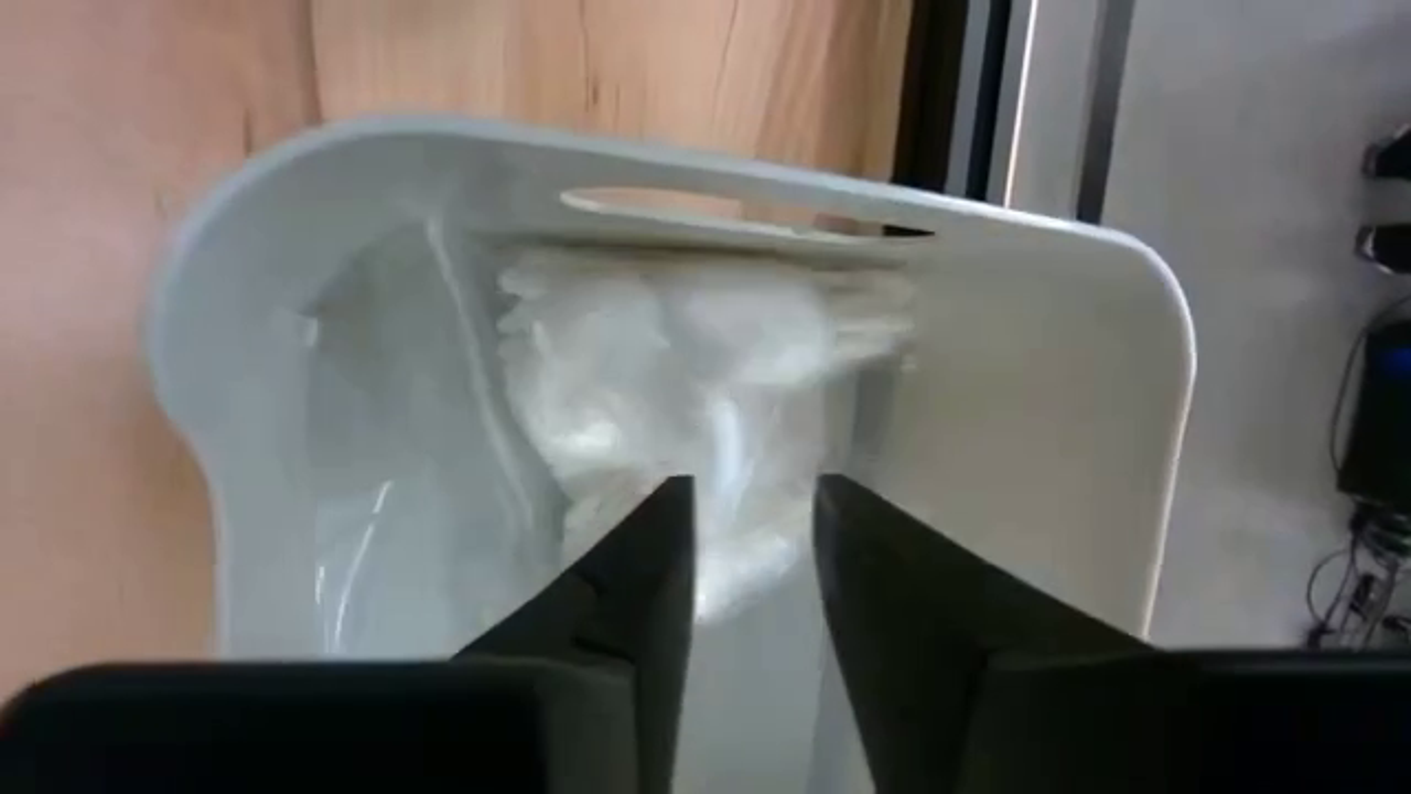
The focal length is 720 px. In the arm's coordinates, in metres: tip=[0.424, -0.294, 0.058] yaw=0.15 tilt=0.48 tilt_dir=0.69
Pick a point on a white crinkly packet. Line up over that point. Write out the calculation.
White crinkly packet: pixel (660, 378)
Where the gripper would land: (706, 481)
Gap right in the image ≈ -0.008 m
Gap up in the image ≈ 0.019 m
Image right, in the arm's axes = (cos(yaw), sin(yaw)) = (cos(0.15), sin(0.15)) = (0.989, 0.149)
Image up, in the arm's axes = (-sin(yaw), cos(yaw)) = (-0.149, 0.989)
Move = gap right × image right + gap up × image up = -0.008 × (0.989, 0.149) + 0.019 × (-0.149, 0.989) = (-0.011, 0.018) m
Target = tip + move = (0.424, -0.294) + (-0.011, 0.018) = (0.413, -0.276) m
Length of the move = √((-0.011)² + 0.018²) = 0.021 m
Already lined up (within 0.02 m)? 0.021 ≥ 0.02, so no
